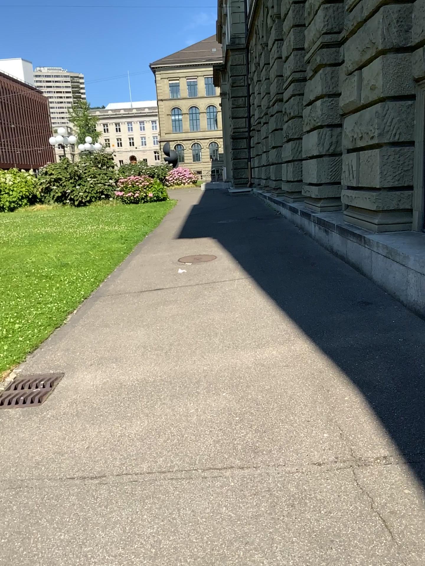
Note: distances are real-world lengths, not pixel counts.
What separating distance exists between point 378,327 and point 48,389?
2.76 metres

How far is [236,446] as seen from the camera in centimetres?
256

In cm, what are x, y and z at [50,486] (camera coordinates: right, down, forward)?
(-80, 105, 235)

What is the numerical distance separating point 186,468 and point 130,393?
1.00m

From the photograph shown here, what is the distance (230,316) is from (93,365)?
148 centimetres

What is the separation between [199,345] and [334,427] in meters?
1.65

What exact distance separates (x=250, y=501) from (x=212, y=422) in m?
0.74

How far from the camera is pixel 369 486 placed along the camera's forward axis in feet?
7.03

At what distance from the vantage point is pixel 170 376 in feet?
11.6

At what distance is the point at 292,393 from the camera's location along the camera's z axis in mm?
3100

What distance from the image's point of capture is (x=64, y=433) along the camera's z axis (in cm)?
285

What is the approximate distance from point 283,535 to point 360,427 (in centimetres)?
91

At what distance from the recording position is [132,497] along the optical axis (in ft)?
7.29

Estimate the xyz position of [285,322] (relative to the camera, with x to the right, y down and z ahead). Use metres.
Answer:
(0.70, 0.44, 4.46)

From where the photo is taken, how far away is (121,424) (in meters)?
2.89

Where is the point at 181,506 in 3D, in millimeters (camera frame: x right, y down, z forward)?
(-136, 1042, 2135)

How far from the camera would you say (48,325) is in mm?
4809

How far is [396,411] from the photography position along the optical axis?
271cm
